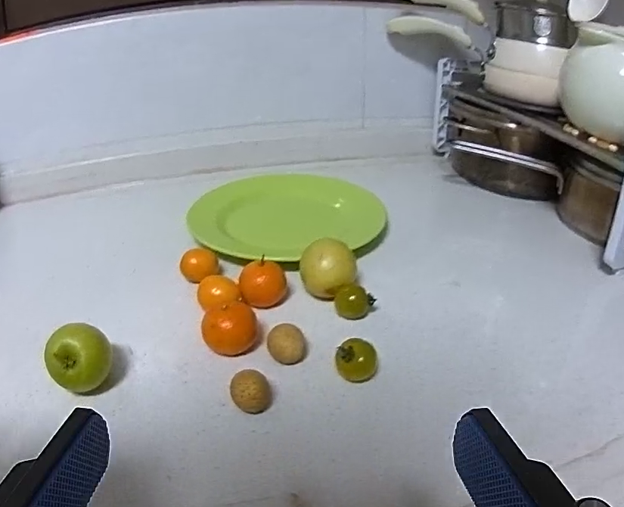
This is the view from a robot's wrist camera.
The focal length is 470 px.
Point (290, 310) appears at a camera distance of 39 centimeters.
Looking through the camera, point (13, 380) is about 30 centimeters away.
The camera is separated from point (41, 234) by 51 centimeters.
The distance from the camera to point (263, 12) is 61 centimeters.
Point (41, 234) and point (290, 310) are 35 centimeters apart.
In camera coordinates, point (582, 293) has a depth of 41 centimeters.
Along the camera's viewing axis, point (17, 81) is 54 centimeters out.
